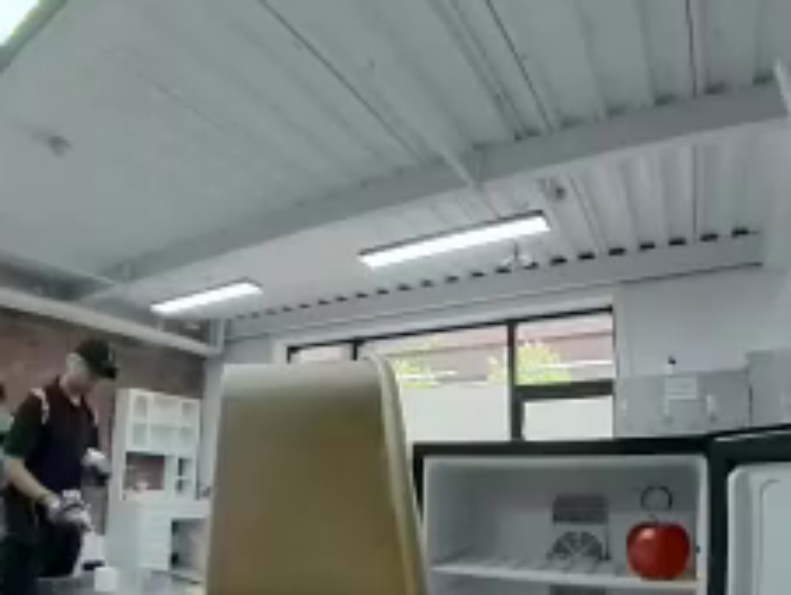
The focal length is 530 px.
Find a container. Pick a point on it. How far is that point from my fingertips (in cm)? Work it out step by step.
Where the fingertips would meet: pixel (290, 591), depth ≈ 10.7 cm
Container: pixel (313, 551), depth ≈ 10.0 cm
Forward = object depth - fingertip depth = 10.0 - 10.7 = -0.7 cm
Right of the fingertips ≈ 0.5 cm
Down from the fingertips ≈ -1.2 cm
Distance = √(forward² + right² + down²) = √((-0.7)² + 0.5² + (-1.2)²) = 1.5 cm
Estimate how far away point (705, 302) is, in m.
3.550
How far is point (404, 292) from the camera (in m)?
4.885
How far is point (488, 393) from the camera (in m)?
4.423
